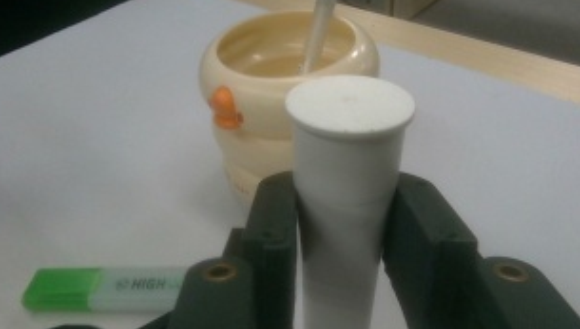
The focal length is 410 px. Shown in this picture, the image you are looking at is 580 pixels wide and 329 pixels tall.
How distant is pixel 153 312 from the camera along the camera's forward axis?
0.229 m

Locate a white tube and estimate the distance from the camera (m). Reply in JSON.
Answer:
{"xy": [341, 213], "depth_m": 0.085}

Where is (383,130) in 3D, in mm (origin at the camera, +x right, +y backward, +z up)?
(17, -75, 6)

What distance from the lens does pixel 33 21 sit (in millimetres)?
712

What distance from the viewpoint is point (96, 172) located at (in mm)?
320

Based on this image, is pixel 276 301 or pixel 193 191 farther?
pixel 193 191

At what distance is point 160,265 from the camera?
0.252 meters

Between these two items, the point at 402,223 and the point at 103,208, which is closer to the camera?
the point at 402,223

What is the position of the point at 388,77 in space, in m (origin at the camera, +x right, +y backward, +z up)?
(0.091, -0.378, 0.080)

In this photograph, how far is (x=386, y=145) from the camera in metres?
0.077

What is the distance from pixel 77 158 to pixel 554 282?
1.120ft

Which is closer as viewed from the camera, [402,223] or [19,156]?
[402,223]

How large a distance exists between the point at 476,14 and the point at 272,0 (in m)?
1.749

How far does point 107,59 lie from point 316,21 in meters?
0.292

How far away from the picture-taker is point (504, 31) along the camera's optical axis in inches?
72.52

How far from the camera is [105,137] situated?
351 millimetres

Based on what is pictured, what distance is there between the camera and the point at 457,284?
7.1cm
